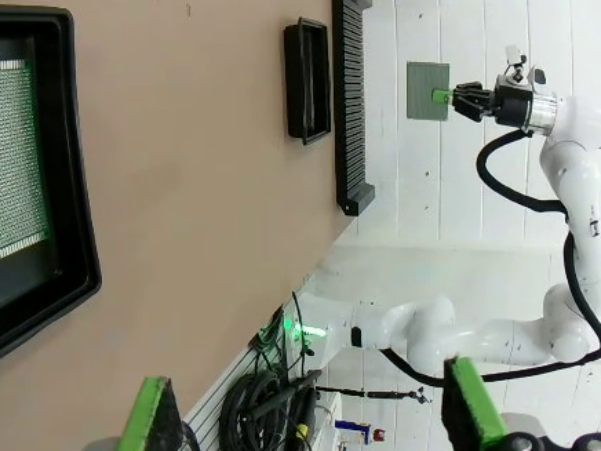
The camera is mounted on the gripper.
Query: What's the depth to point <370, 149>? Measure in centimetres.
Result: roughly 220 centimeters
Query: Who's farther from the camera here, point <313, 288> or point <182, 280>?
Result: point <313, 288>
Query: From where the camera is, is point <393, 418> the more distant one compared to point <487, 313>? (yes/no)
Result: yes
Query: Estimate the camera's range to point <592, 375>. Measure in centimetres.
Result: roughly 205 centimeters
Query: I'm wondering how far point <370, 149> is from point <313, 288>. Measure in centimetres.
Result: roughly 72 centimeters
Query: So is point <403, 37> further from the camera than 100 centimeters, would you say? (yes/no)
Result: yes
